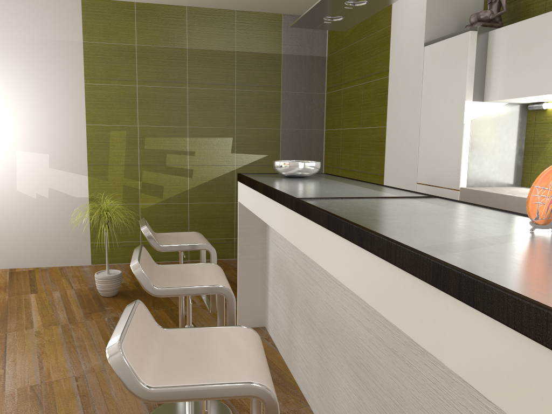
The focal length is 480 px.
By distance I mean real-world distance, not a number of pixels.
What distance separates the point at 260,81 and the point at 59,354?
11.4ft

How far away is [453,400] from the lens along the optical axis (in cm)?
125

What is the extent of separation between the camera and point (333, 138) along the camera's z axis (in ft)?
17.4

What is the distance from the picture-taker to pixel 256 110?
5.35 m

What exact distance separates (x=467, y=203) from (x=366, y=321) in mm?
613

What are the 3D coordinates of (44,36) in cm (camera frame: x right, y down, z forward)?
(-231, -169, 476)

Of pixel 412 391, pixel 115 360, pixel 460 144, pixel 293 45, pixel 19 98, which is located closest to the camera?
pixel 115 360

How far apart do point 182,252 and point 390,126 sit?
206 cm

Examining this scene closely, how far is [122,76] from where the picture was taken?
4978 mm

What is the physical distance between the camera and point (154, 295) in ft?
6.59

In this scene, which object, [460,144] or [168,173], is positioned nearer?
[460,144]

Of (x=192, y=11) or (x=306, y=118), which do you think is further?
(x=306, y=118)

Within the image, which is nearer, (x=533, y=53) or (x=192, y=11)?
(x=533, y=53)

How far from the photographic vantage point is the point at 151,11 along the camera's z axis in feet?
16.3

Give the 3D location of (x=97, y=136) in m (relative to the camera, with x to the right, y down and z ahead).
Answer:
(-1.87, -0.74, 5.00)

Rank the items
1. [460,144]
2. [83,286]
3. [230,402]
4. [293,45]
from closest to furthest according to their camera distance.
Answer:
[230,402] → [460,144] → [83,286] → [293,45]

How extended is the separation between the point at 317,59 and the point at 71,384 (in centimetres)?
417

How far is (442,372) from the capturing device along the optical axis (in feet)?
4.26

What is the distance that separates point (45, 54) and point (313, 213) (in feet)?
13.9

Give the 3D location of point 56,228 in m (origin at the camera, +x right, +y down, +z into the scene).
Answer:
(-2.31, 0.23, 5.03)

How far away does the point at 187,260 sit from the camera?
5402mm

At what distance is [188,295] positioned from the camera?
2.04m

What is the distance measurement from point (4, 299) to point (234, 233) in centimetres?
238
